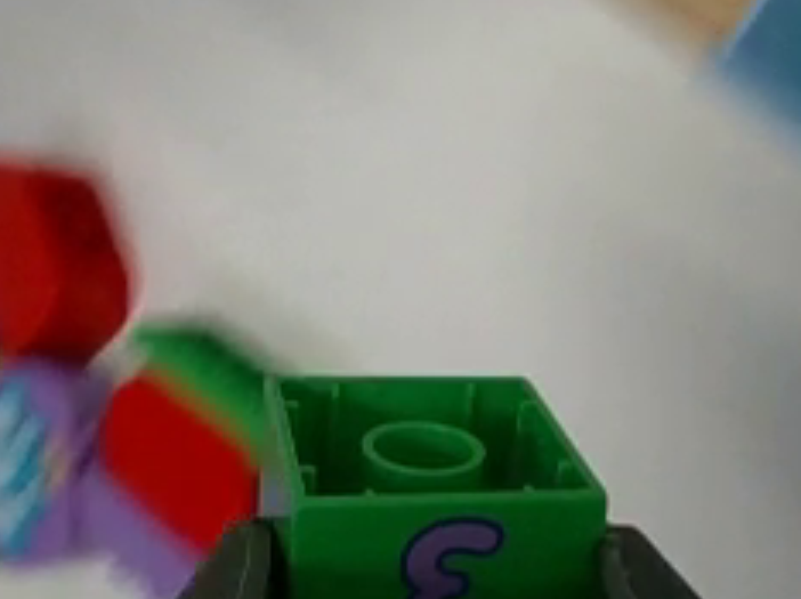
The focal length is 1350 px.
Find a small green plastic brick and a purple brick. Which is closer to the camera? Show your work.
Small green plastic brick: at (446, 515), depth ≈ 13.2 cm
Purple brick: at (35, 426), depth ≈ 40.8 cm
Compare the depths: 13.2 < 40.8
Closer to the camera: small green plastic brick
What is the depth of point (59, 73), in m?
0.46
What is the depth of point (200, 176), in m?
0.42
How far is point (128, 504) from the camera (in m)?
0.39
